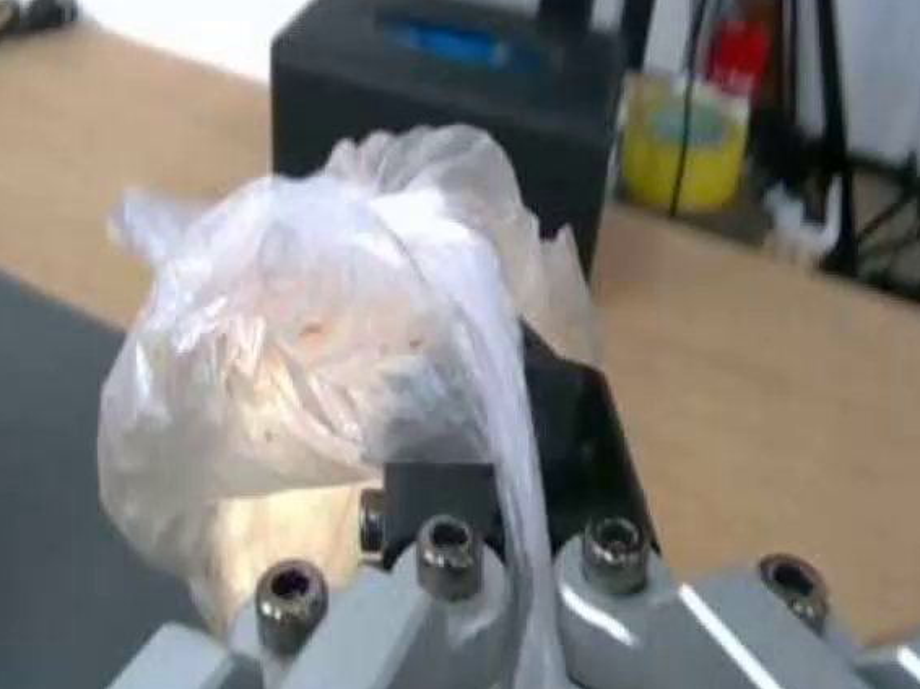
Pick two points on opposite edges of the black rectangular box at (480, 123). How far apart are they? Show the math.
Physical size ≈ 19.6 cm
Opposite edges: (272, 73), (611, 155)
Apparent size = √((611 - 272)² + (155 - 73)²) = 349 px
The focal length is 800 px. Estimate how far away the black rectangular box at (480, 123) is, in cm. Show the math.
Depth = focal length · physical size / apparent size = 800 · 19.6 / 349 = 44.9 cm
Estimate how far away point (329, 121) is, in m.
0.47
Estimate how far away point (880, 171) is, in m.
2.42
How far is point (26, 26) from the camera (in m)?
0.67
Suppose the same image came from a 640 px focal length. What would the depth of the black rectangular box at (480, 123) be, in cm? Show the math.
Depth = focal length · physical size / apparent size = 640 · 19.6 / 349 = 35.9 cm
